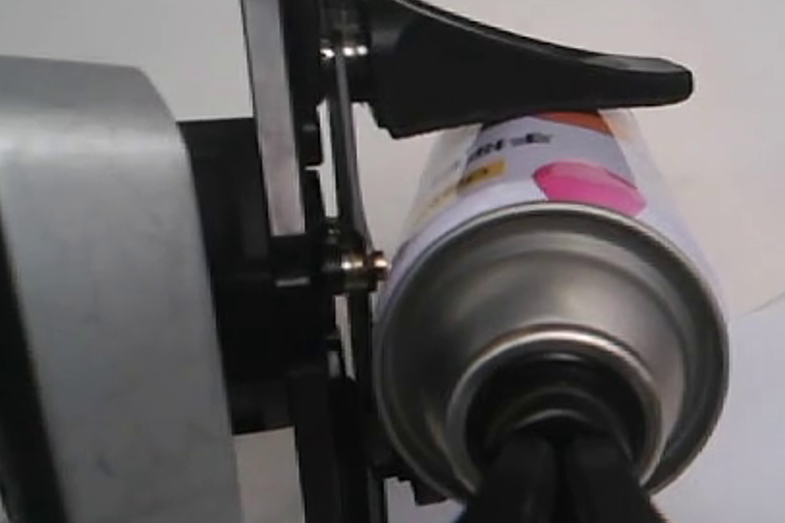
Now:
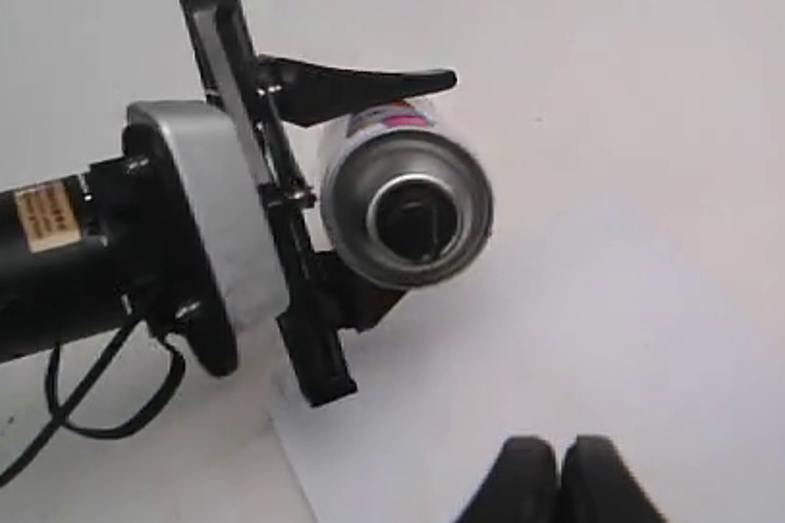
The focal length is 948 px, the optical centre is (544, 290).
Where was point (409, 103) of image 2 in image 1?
[607, 121]
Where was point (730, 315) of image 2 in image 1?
out of view
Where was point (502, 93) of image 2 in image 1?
[773, 78]
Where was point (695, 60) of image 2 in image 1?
out of view
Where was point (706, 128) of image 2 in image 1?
out of view
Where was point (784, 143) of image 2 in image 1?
out of view
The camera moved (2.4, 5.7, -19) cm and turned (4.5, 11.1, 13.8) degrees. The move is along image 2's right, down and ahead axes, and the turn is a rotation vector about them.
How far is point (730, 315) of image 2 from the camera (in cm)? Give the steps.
Same point in image 1: out of view, so can't triangulate
Depth by eye ~ 47.3 cm
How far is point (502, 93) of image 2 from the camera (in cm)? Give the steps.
Same point in image 1: (773, 78)
Lens distortion: small
Without the rotation = (773, 78) rotated by (-4.5, -11.1, -13.8) degrees = (539, 133)
Disparity in y = 133 - 93 = 40 px
Pixels from centre = 133 - 290 = -157 px
Depth = (focal length * move down - pixels from centre * move ahead) / disparity = (948 * 5.7 - (-157) * (-19)) / 40 = (5403.6 - 2983) / 40 = 2420.6 / 40 = 60.5 cm
